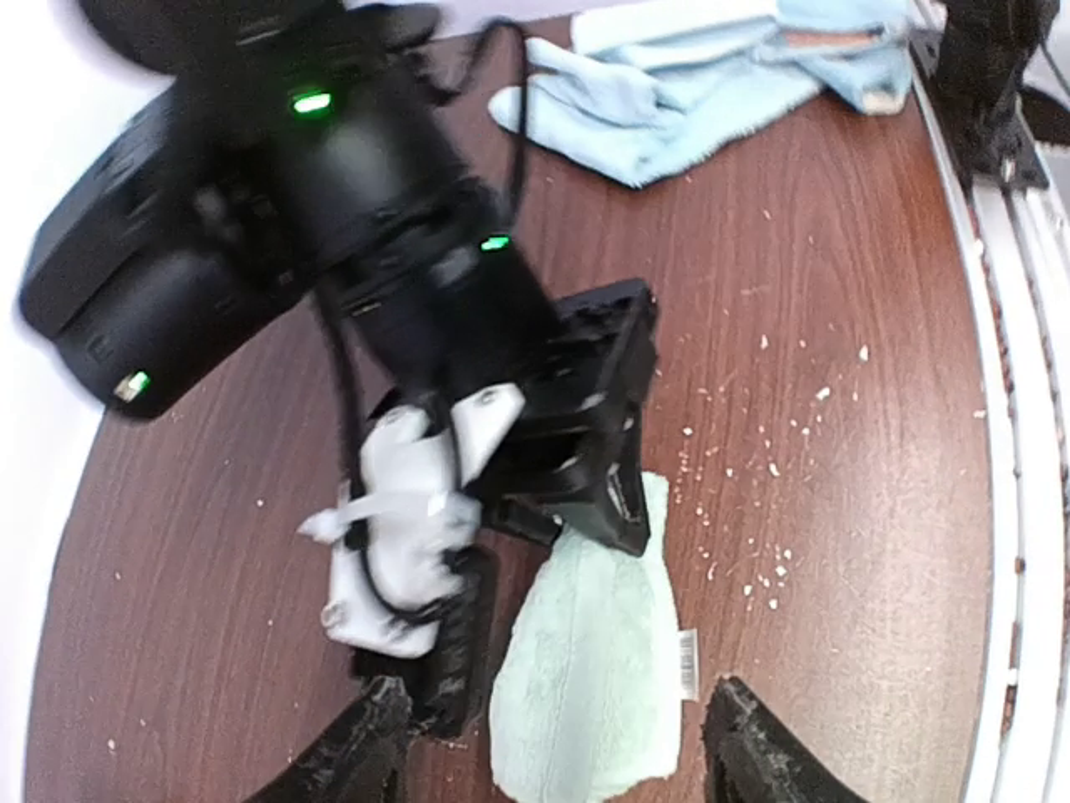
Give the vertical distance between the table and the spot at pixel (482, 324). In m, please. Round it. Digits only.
0.14
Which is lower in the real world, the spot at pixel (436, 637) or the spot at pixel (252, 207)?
spot at pixel (436, 637)
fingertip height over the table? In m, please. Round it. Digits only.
0.15
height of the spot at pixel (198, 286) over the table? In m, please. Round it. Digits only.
0.19
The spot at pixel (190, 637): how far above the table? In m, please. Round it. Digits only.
0.00
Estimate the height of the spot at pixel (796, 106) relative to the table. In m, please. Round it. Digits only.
0.00
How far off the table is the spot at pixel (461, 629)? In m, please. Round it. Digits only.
0.13
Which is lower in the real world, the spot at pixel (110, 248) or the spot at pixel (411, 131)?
spot at pixel (411, 131)
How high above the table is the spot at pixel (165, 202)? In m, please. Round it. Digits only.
0.21
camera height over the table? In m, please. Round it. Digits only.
0.26
